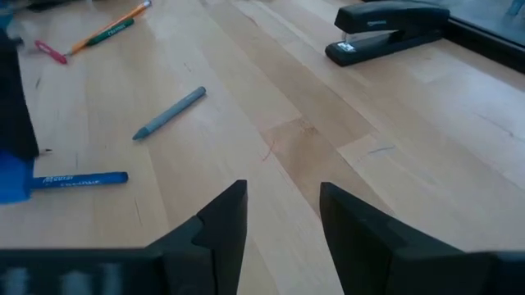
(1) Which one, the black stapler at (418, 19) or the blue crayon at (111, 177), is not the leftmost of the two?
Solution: The black stapler.
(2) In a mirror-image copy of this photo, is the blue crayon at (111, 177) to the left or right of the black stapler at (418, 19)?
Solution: Right.
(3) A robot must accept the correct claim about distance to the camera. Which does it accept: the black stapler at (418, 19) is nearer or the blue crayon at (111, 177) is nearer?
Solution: The blue crayon is nearer.
